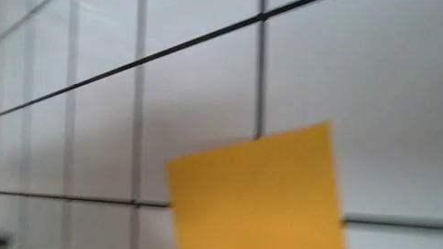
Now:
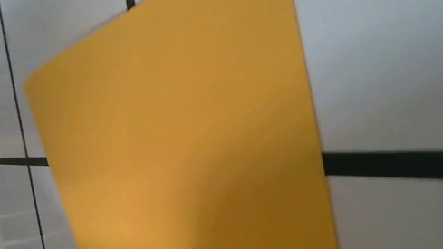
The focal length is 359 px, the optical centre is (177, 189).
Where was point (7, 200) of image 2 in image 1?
[96, 229]
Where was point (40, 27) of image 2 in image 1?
[175, 126]
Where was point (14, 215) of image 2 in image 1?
[101, 241]
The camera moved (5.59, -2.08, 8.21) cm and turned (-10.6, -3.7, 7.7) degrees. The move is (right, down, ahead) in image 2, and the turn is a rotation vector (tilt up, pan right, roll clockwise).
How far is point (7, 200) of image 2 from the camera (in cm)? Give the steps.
In image 1: (96, 229)
Lens distortion: small
With the camera's turn undone = (96, 229) rotated by (10.6, 3.7, -7.7) degrees = (122, 171)
Parallax in x = 122 - 7 = 115 px
Pixels from centre = 122 - 177 = -55 px
Depth = (focal length * move right - pixels from centre * move ahead) / parallax = (359 * 5.59 - (-55) * 8.21) / 115 = (2006.81 - (-451.55)) / 115 = 2458.36 / 115 = 21.4 cm
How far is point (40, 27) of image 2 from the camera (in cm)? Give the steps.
In image 1: (175, 126)
Lens distortion: small
With the camera's turn undone = (175, 126) rotated by (10.6, 3.7, -7.7) degrees = (185, 54)
Parallax in x = 185 - 40 = 145 px
Pixels from centre = 185 - 177 = 8 px
Depth = (focal length * move right - pixels from centre * move ahead) / parallax = (359 * 5.59 - 8 * 8.21) / 145 = (2006.81 - 65.68) / 145 = 1941.13 / 145 = 13.4 cm
